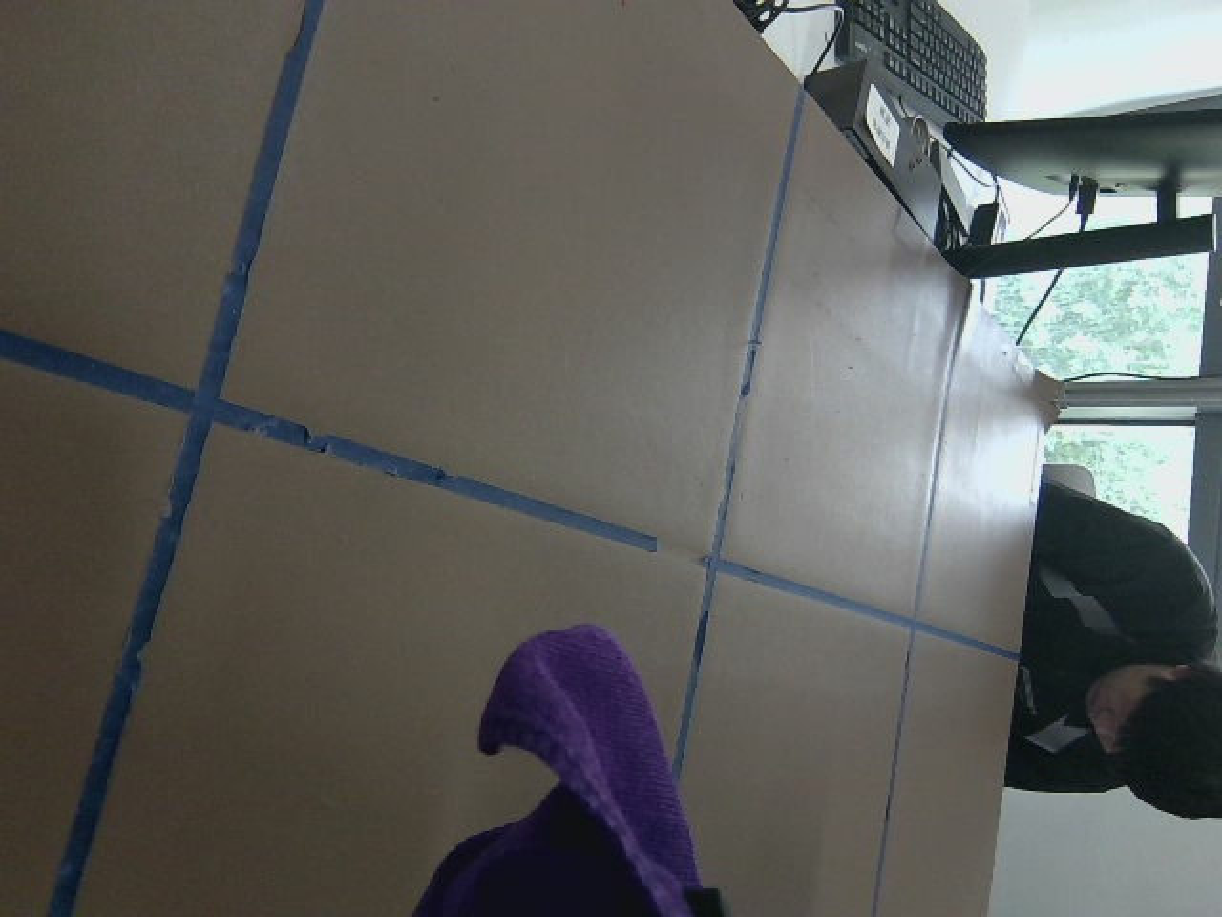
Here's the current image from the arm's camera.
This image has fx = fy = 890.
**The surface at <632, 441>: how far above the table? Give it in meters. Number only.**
0.000

